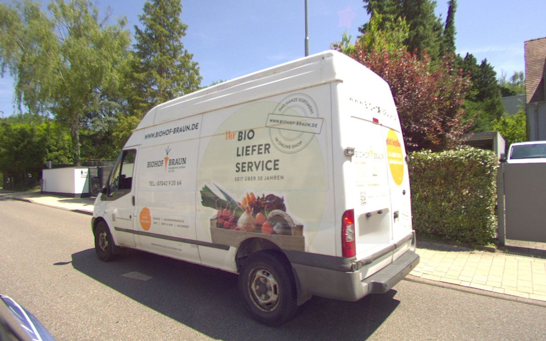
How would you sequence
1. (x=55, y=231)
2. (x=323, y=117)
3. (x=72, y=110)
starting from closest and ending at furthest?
(x=323, y=117) → (x=55, y=231) → (x=72, y=110)

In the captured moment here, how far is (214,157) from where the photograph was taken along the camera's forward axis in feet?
11.4

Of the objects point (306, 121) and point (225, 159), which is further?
point (225, 159)

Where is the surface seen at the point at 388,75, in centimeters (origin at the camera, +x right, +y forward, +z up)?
(89, 235, 71)

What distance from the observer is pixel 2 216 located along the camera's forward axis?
37.6 feet

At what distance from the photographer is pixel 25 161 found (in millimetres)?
25706

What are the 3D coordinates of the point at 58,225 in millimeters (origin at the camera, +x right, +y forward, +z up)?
(-6500, 9271, -1614)

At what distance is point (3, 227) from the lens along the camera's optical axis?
8.87m

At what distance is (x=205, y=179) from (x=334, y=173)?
163 centimetres

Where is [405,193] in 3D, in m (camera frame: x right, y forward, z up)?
(0.94, 2.18, -0.16)

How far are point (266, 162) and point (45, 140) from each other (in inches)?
1245

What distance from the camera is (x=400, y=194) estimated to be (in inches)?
85.8

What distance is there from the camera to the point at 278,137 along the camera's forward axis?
295 cm

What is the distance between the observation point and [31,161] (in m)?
25.9

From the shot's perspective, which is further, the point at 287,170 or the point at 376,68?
the point at 287,170

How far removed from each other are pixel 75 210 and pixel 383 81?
13840mm

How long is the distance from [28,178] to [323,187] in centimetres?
3233

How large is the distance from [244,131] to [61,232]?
7290 millimetres

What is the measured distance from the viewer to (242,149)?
322 cm

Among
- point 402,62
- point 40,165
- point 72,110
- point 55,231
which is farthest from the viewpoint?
point 40,165

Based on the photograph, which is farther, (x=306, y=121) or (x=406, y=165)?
(x=306, y=121)

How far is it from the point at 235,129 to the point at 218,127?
274 mm

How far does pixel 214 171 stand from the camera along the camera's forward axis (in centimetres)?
346
